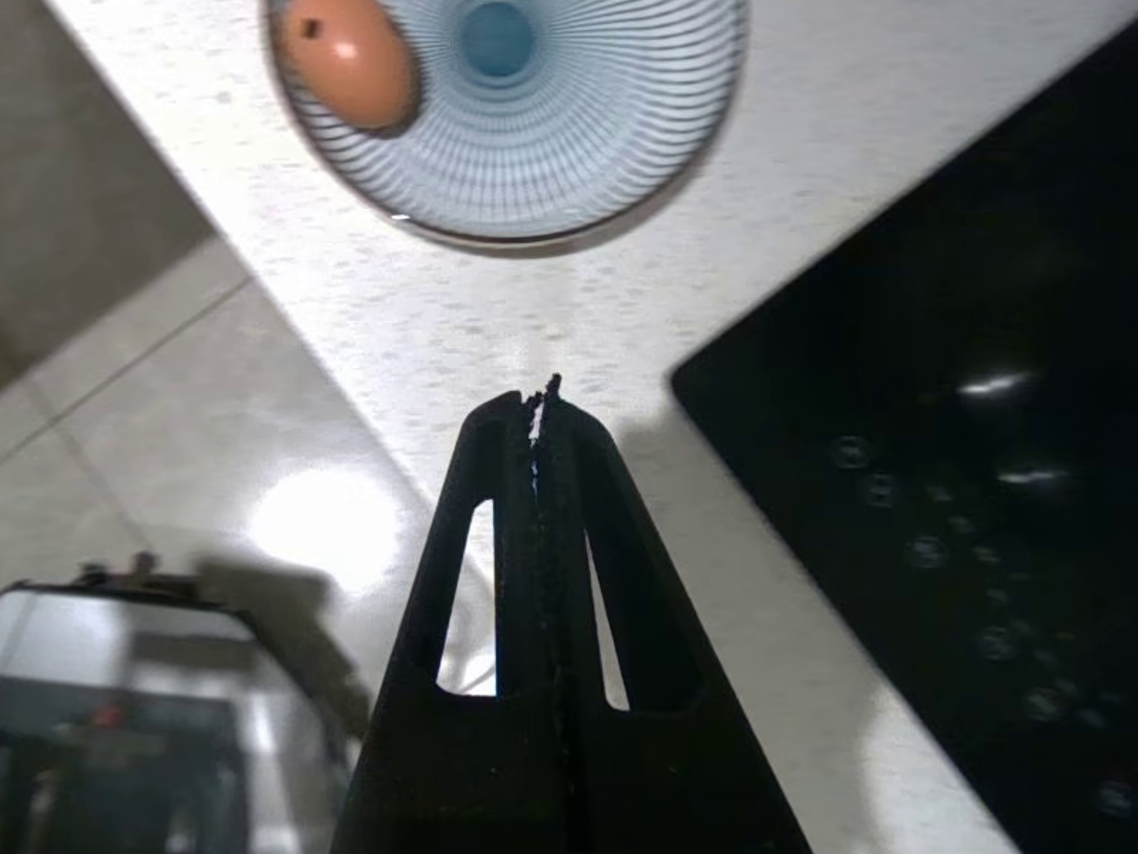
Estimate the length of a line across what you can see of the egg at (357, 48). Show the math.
Real size ≈ 3.8 cm
Endpoints: (308, 88), (391, 21)
Size in pixels = sqrt((391 - 308)^2 + (88 - 21)^2) = 107 px
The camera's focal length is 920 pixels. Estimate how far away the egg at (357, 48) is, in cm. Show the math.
Distance from the camera = focal length * real size / size in pixels = 920 * 3.8 / 107 = 32.7 cm
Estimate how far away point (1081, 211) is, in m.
0.37
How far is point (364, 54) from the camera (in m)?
0.33
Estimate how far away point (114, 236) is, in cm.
121.7
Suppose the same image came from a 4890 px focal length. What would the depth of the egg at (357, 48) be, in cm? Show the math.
Distance from the camera = focal length * real size / size in pixels = 4890 * 3.8 / 107 = 173.7 cm
